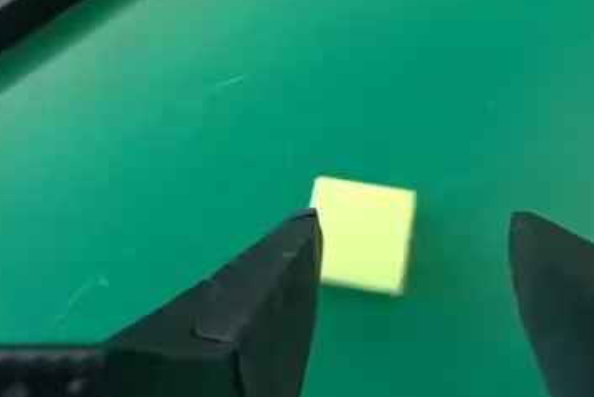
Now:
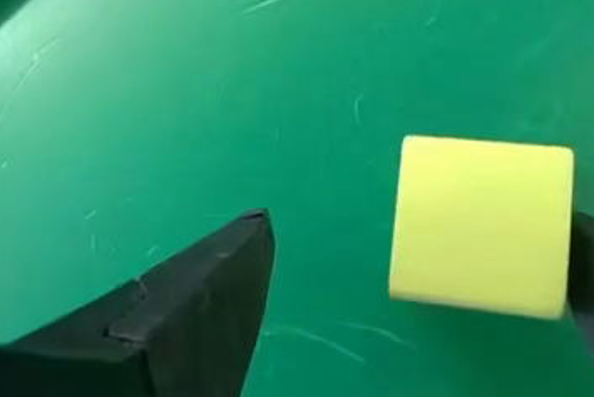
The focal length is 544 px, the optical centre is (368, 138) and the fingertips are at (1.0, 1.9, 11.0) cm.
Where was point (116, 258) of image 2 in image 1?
[100, 257]
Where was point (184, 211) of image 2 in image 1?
[156, 226]
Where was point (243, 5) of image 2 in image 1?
[209, 83]
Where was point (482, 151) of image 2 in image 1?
[363, 189]
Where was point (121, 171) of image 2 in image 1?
[109, 194]
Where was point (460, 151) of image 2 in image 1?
[350, 188]
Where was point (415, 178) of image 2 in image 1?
[320, 203]
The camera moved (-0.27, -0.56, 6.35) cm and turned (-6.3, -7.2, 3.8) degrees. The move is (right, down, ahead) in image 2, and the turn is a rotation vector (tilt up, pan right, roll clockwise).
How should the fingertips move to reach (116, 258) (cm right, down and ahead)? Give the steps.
Match in image 1: (100, 257)
Lens distortion: small
Corrected for the turn = (100, 257) rotated by (6.3, 7.2, -3.8) degrees = (190, 205)
Disparity in x = 190 - 116 = 74 px
Pixels from centre = 190 - 368 = -178 px
Depth = (focal length * move right - pixels from centre * move ahead) / disparity = (544 * (-0.27) - (-178) * 6.35) / 74 = (-146.88 - (-1130.3)) / 74 = 983.42 / 74 = 13.3 cm
Right of the camera = (x - centre x) * depth / focal length = (116 - 368) * 13.3 / 544 = -6.2 cm
Down from the camera = (y - centre y) * depth / focal length = (258 - 138) * 13.3 / 544 = 2.9 cm
Offset = (right, down, depth) - fingertips = (-6.2, 2.9, 13.3) - (1.0, 1.9, 11.0) = (-7.2, 1.0, 2.3) cm
Between the fingers? no
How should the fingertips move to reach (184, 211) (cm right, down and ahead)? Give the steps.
Match in image 1: (156, 226)
Lens distortion: small
Corrected for the turn = (156, 226) rotated by (6.3, 7.2, -3.8) degrees = (238, 174)
Disparity in x = 238 - 184 = 54 px
Pixels from centre = 238 - 368 = -130 px
Depth = (focal length * move right - pixels from centre * move ahead) / disparity = (544 * (-0.27) - (-130) * 6.35) / 54 = (-146.88 - (-825.5)) / 54 = 678.62 / 54 = 12.6 cm
Right of the camera = (x - centre x) * depth / focal length = (184 - 368) * 12.6 / 544 = -4.3 cm
Down from the camera = (y - centre y) * depth / focal length = (211 - 138) * 12.6 / 544 = 1.7 cm
Offset = (right, down, depth) - fingertips = (-4.3, 1.7, 12.6) - (1.0, 1.9, 11.0) = (-5.3, -0.2, 1.6) cm
Between the fingers? no
